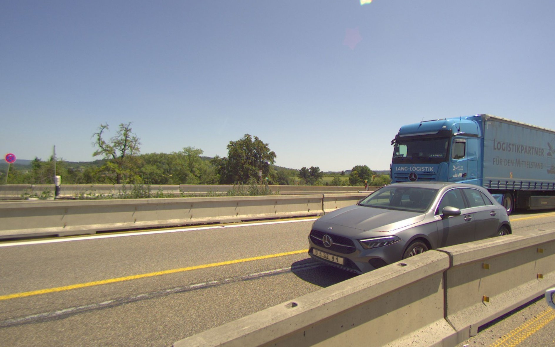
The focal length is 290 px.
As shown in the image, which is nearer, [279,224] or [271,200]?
[279,224]

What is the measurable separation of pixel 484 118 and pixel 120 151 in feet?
141

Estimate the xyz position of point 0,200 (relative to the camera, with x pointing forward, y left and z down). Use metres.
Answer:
(6.23, 5.94, 0.55)

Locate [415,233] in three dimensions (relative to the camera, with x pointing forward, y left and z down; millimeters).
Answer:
(4109, -1970, 820)

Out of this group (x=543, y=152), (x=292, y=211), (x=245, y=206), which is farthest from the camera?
(x=543, y=152)

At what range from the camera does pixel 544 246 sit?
4.13 metres

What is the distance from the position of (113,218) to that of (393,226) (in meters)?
6.77

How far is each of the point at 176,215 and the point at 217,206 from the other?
1.28 m

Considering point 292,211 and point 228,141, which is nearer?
point 292,211

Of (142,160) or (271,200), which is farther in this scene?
(142,160)

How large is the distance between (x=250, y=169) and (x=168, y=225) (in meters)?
50.3

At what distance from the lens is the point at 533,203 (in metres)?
13.9

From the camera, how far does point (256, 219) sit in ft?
31.2

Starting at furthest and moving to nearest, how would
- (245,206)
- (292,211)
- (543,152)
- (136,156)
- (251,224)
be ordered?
(136,156) > (543,152) > (292,211) > (245,206) > (251,224)

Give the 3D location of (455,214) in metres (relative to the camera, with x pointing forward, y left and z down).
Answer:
(4.80, -2.97, 0.66)

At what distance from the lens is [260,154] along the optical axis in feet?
200

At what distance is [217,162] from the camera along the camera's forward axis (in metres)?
63.5

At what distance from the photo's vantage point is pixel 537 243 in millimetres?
3938

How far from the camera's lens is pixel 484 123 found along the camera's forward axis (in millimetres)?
11751

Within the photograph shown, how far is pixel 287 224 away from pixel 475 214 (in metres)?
4.89

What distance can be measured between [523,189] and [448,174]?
25.4 feet

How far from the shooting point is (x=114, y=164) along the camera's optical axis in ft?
128

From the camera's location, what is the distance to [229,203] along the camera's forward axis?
9.29 meters
